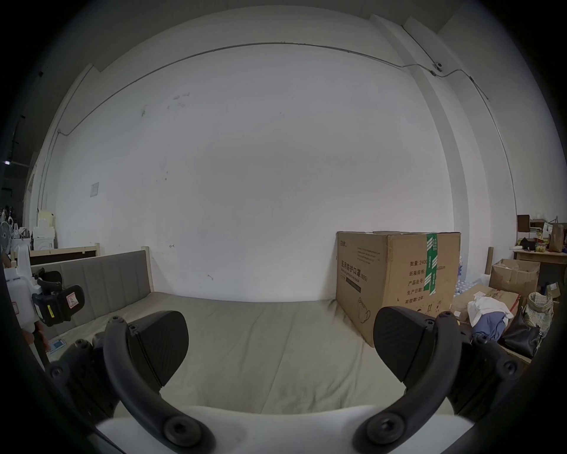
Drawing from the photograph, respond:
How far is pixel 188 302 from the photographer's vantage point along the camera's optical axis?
0.991 meters

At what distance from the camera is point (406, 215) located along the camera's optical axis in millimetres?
1169

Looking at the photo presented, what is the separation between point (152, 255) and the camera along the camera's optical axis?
1114mm

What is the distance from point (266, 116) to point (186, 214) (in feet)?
3.255

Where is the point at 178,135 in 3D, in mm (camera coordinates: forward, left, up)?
(1128, 912, 802)

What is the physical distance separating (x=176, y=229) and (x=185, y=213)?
0.468 feet

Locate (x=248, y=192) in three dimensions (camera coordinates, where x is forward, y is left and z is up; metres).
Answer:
(1.143, 0.245, 0.243)

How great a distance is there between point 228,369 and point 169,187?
129.9cm

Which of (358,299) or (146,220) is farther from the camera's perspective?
(146,220)

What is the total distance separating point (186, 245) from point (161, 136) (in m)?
1.037

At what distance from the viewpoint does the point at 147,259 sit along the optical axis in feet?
3.524

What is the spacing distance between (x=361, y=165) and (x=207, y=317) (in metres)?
1.497

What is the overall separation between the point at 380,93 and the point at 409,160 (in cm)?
78.5

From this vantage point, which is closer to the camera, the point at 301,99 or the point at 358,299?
the point at 358,299

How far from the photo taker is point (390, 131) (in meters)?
1.165

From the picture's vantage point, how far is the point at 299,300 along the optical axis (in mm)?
1144

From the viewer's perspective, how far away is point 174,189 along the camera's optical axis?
112.6cm

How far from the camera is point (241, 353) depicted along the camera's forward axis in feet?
1.804

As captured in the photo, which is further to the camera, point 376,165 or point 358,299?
point 376,165

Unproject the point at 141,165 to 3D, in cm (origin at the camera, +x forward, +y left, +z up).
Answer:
(111.4, 130.9, 56.8)

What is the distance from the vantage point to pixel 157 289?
3.630 feet
